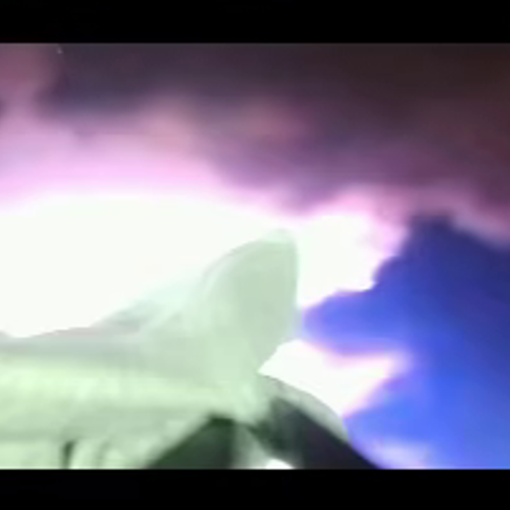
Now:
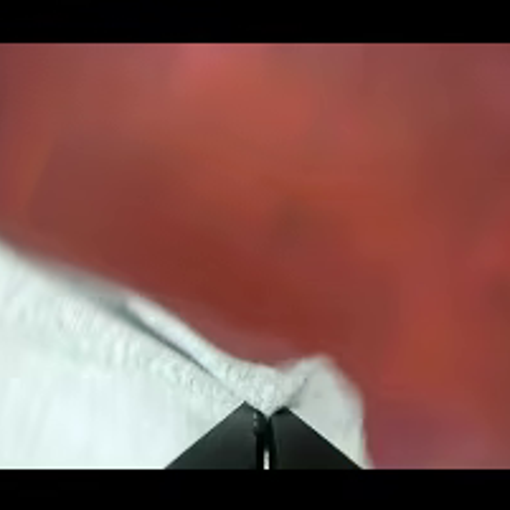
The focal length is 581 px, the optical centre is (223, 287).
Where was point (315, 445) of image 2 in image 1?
on the gripper
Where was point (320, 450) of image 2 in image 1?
on the gripper
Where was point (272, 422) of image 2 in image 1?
on the gripper
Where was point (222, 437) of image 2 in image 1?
on the gripper
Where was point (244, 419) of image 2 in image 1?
on the gripper
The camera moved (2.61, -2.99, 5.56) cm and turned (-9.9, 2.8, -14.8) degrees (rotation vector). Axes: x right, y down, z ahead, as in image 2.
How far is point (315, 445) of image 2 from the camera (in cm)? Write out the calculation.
Same point in image 1: it moves with the camera, so can't triangulate
Depth ≈ 15.0 cm
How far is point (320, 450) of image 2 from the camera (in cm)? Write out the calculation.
Same point in image 1: it moves with the camera, so can't triangulate
Depth ≈ 14.7 cm
